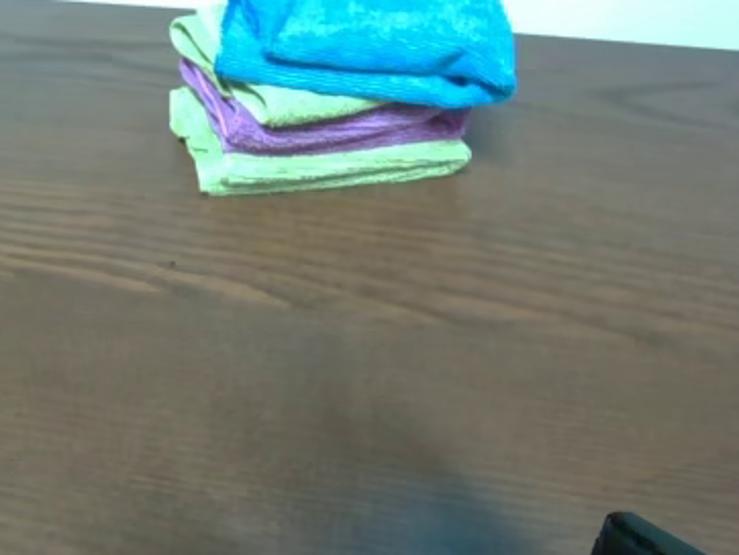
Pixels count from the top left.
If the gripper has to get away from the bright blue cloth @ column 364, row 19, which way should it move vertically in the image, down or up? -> Down.
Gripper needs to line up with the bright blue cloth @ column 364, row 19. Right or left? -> Right.
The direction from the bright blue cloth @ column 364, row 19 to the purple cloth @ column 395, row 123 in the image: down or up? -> Down.
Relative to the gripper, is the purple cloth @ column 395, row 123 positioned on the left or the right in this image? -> Right.
